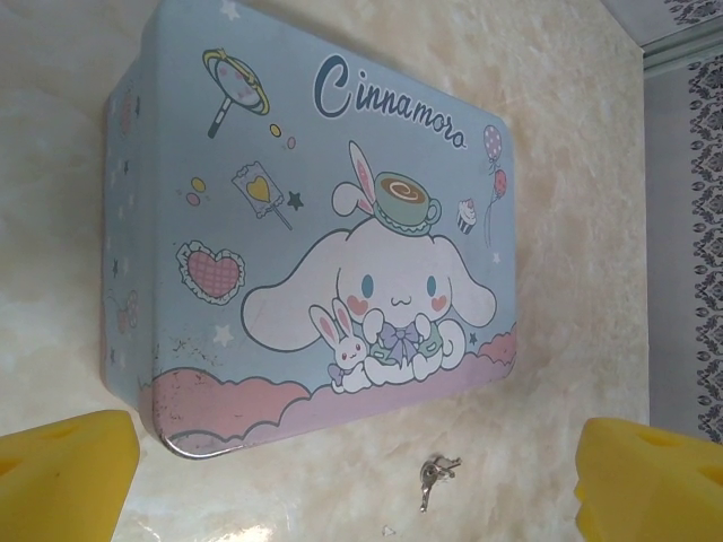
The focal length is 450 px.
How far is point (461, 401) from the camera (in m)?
0.313
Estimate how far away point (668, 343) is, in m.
0.630
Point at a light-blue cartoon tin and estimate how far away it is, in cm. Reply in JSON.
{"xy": [339, 225], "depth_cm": 15.0}
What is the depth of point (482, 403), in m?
0.330
